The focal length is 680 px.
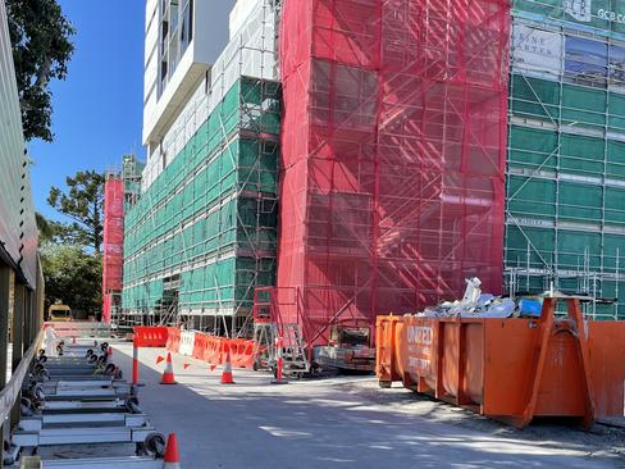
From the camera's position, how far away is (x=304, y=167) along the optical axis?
889 inches

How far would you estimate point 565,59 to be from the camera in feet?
94.6

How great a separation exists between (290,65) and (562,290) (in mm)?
14163

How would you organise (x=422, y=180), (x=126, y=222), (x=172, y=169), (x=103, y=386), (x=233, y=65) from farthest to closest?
1. (x=126, y=222)
2. (x=172, y=169)
3. (x=233, y=65)
4. (x=422, y=180)
5. (x=103, y=386)

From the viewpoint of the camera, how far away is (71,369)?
12.8m

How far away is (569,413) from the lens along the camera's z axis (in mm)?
11160

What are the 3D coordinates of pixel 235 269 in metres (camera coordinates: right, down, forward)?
(-2.88, 1.31, 25.13)

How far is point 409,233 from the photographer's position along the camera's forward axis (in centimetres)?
2329

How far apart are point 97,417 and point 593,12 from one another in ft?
92.3

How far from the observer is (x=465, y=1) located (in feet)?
81.5

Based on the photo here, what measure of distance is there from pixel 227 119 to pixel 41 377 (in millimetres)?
17414

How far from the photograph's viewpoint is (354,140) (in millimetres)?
23287

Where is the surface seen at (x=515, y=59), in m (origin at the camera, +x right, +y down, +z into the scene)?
(8.27, -7.13, 28.07)

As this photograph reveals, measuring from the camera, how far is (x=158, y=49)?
50666mm

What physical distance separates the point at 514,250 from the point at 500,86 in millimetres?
6761

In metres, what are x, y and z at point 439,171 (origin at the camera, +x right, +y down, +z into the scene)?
(4.41, -2.20, 23.78)

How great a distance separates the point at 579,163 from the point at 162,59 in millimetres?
31659

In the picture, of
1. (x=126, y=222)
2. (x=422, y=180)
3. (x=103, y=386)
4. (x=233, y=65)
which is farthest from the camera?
(x=126, y=222)

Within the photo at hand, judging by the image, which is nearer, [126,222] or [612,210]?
[612,210]

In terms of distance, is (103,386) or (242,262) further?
(242,262)

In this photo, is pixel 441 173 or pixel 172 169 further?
pixel 172 169

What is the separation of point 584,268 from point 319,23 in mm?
14593

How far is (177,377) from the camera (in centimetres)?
1823
